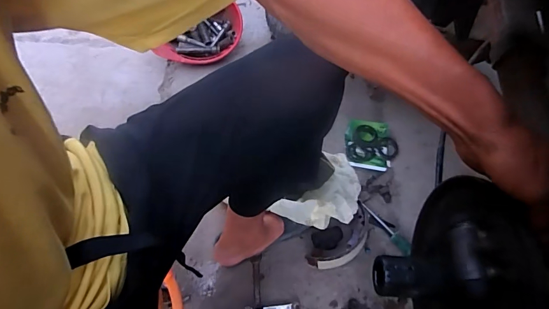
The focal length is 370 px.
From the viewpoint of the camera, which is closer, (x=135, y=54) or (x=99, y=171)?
(x=99, y=171)

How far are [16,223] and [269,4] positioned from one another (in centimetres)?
25.9

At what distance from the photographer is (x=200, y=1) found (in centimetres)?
30.5

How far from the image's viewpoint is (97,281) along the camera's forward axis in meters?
0.408

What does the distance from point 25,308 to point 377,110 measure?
978 mm

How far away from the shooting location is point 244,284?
80.0cm

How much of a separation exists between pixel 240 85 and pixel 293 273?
0.483m

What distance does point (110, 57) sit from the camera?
1.162 m

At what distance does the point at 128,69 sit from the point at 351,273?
0.868 metres

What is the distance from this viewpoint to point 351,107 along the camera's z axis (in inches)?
43.54

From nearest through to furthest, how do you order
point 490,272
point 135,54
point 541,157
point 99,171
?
1. point 541,157
2. point 490,272
3. point 99,171
4. point 135,54

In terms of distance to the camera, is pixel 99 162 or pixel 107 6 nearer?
pixel 107 6

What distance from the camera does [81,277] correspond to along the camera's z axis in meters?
0.394

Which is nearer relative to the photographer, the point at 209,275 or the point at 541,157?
the point at 541,157

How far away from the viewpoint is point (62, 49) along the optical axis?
118.4 cm

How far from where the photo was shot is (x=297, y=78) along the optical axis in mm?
520

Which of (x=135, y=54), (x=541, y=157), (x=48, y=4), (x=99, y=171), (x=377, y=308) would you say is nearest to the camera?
(x=48, y=4)

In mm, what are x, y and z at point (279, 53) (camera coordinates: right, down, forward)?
(9, -144, 521)

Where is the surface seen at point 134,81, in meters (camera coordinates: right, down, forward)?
(-0.417, -0.217, 1.121)

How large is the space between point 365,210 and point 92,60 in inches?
36.95

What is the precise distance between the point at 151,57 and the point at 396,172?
0.806 metres

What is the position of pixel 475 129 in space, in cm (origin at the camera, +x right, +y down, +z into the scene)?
(17.7, -2.2, 31.2)

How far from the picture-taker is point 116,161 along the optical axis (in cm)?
51.1
